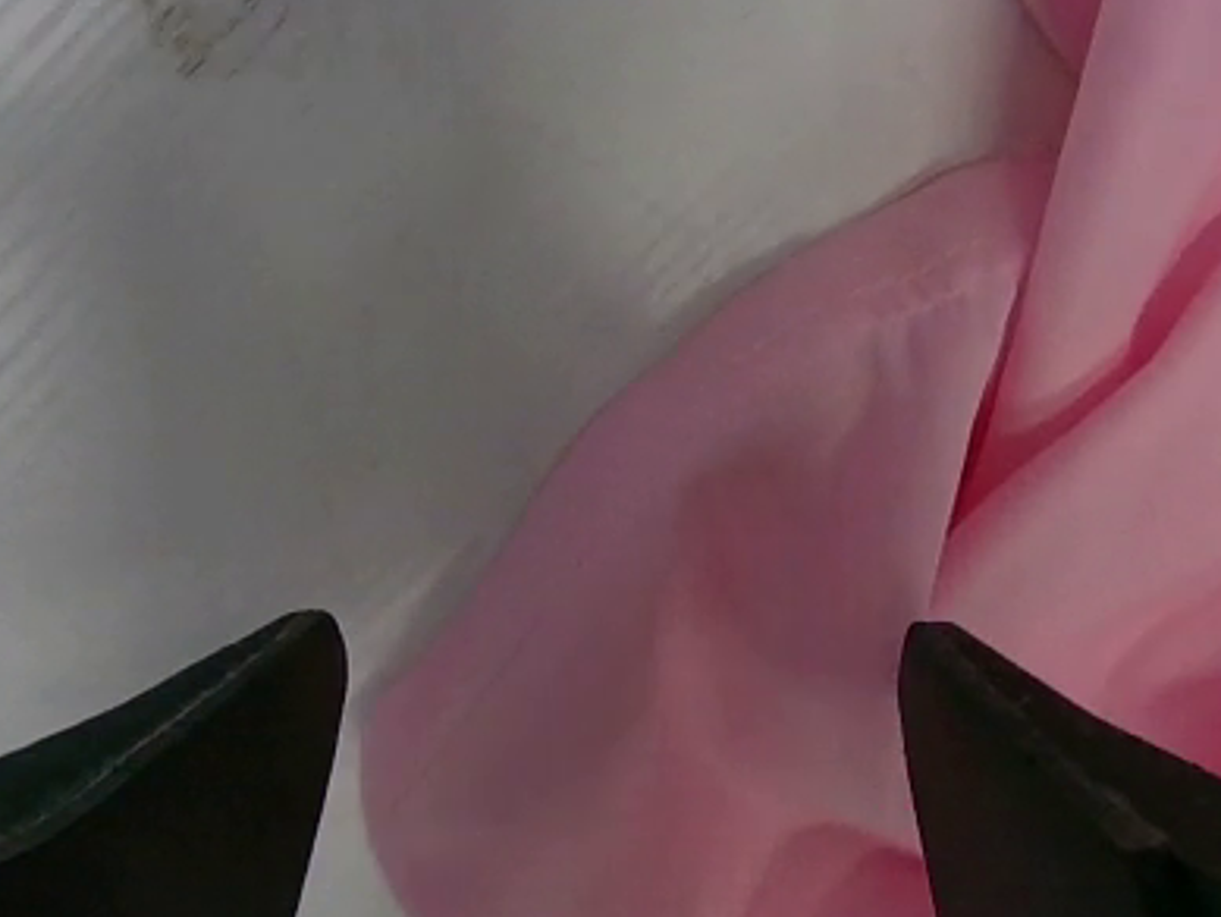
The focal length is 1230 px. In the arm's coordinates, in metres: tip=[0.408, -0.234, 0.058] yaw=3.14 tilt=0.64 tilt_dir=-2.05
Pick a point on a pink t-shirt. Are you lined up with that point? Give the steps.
Pink t-shirt: at (710, 676)
Going straight down, the gripper lands at: (571, 573)
Offset right in the picture ≈ 0.020 m
Offset up in the picture ≈ -0.017 m
Picture right, in the arm's axes = (cos(yaw), sin(yaw)) = (cos(3.14), sin(3.14)) = (-1.000, 0.002)
Picture up, in the arm's axes = (-sin(yaw), cos(yaw)) = (-0.002, -1.000)
Move = offset right × picture right + offset up × picture up = 0.020 × (-1.000, 0.002) + (-0.017) × (-0.002, -1.000) = (-0.020, 0.017) m
New position = tip + move = (0.408, -0.234) + (-0.020, 0.017) = (0.388, -0.217) m
Distance to move = √((-0.020)² + 0.017²) = 0.026 m
Lined up (within 0.02 m)? 0.026 ≥ 0.02, so no
